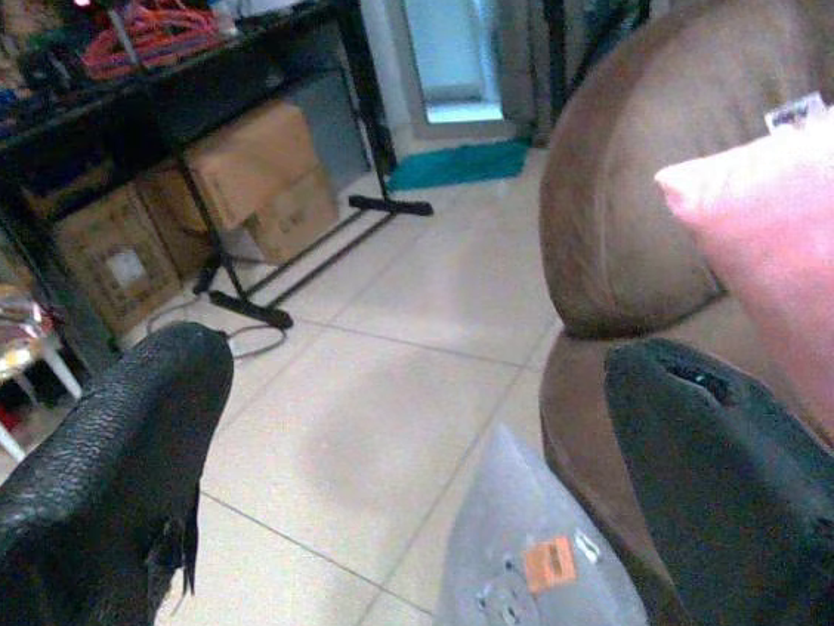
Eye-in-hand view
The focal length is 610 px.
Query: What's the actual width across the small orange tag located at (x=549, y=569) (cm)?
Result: 4.7 centimeters
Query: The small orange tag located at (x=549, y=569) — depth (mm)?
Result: 549 millimeters
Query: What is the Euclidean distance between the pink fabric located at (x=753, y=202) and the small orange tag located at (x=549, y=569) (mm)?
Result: 353 millimeters
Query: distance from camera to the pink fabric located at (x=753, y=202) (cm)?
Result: 39.1 centimeters
